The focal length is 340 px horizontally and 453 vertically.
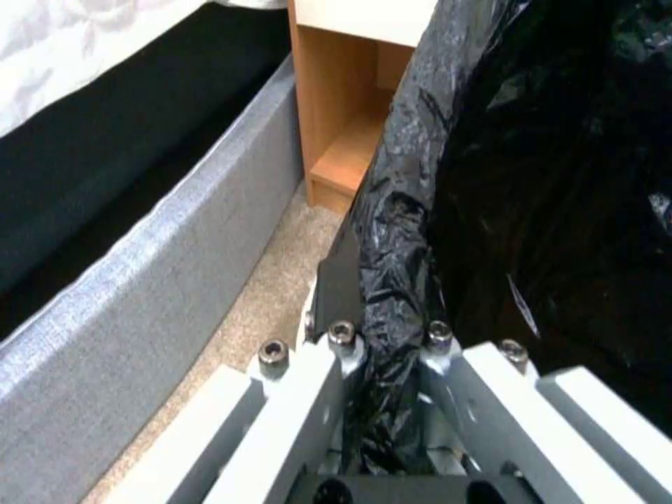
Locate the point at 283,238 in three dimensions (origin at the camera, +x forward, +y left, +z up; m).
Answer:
(0.659, 0.101, 0.019)

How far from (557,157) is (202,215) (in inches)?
16.34

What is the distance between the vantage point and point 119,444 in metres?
0.441

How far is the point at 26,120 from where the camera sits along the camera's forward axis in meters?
0.308

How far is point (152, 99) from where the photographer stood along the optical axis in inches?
16.34

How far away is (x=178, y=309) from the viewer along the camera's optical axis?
46.5 cm

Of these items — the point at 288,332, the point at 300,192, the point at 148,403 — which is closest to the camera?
the point at 148,403

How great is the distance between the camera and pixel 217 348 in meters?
0.534

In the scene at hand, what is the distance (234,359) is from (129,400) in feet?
0.466

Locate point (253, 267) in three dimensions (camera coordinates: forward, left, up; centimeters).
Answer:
(61.2, 14.6, -2.2)

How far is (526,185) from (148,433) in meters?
0.506

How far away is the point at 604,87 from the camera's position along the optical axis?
0.570 ft

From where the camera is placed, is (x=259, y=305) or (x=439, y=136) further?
(x=259, y=305)

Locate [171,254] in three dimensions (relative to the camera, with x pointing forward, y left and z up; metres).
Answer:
(0.435, 0.209, -0.003)

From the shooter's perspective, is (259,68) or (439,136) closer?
(439,136)

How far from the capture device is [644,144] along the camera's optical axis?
17.5 centimetres

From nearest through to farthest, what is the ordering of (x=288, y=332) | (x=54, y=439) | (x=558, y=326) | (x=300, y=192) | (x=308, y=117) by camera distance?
(x=558, y=326), (x=54, y=439), (x=288, y=332), (x=308, y=117), (x=300, y=192)

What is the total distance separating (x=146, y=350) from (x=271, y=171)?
0.294m

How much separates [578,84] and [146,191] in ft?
1.469

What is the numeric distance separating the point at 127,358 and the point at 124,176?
165 mm

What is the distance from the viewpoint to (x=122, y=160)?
15.68 inches

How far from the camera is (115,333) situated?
1.291 feet

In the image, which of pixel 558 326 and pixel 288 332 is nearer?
pixel 558 326
